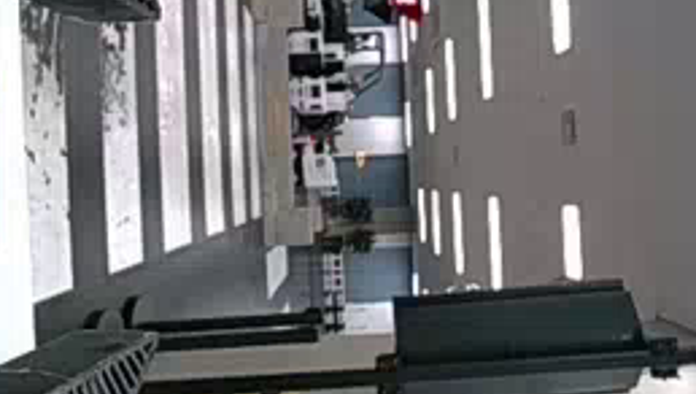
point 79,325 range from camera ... 2.23 m.
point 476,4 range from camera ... 6.77 m.
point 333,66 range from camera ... 9.67 m.
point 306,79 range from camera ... 9.05 m.
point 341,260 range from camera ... 11.78 m.
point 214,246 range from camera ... 4.27 m.
